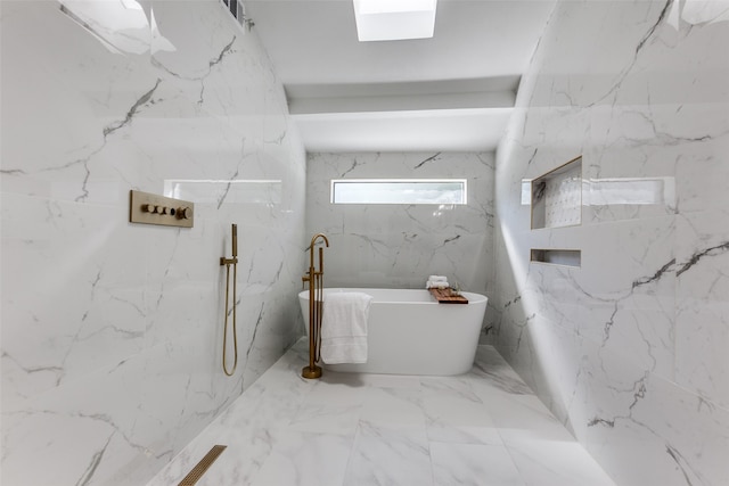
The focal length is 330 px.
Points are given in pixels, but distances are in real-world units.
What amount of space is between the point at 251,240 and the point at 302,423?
1198 millimetres

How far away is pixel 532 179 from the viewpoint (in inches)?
95.2

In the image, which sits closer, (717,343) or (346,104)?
(717,343)

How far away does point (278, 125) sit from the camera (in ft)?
9.11

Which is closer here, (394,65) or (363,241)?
(394,65)

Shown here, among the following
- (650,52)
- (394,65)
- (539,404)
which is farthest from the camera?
(394,65)

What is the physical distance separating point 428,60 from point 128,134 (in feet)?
7.05

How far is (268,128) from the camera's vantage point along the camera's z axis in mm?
2559

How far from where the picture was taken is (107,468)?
1.19 meters

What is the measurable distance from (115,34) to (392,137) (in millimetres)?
2549

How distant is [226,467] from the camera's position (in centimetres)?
152

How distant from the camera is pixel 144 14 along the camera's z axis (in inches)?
51.8

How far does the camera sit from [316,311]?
2.71 m

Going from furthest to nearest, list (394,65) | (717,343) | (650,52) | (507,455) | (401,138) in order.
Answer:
1. (401,138)
2. (394,65)
3. (507,455)
4. (650,52)
5. (717,343)

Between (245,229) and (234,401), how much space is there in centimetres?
110

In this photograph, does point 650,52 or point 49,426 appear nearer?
point 49,426

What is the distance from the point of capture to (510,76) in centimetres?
270

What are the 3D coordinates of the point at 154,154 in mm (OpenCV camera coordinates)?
(-889, -376, 1405)

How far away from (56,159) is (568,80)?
7.79ft

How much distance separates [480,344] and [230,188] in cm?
290

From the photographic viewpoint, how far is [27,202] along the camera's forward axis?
36.2 inches

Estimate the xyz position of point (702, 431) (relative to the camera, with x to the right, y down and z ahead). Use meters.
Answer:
(1.04, 0.58, 1.03)

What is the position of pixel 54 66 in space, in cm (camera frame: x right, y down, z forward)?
(-93, -53, 99)
